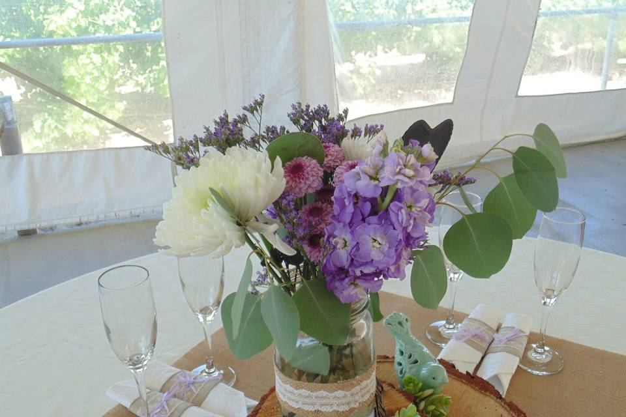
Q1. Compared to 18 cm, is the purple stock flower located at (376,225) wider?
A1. No

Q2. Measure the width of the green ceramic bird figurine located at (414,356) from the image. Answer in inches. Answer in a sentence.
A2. The estimated width of the green ceramic bird figurine located at (414,356) is 1.7 in.

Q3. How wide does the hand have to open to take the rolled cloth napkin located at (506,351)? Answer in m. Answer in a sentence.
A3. The real width of the rolled cloth napkin located at (506,351) is roughly 0.039 m.

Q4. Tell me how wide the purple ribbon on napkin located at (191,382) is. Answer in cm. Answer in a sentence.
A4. A gripper closing on the purple ribbon on napkin located at (191,382) needs an opening of about 2.7 cm.

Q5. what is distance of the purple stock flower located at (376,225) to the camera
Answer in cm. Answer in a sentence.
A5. In camera coordinates, the purple stock flower located at (376,225) has a depth of 80.8 cm.

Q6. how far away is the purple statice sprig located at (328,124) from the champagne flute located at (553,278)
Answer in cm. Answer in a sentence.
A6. A straight line from the champagne flute located at (553,278) to the purple statice sprig located at (328,124) would be 38.4 cm long.

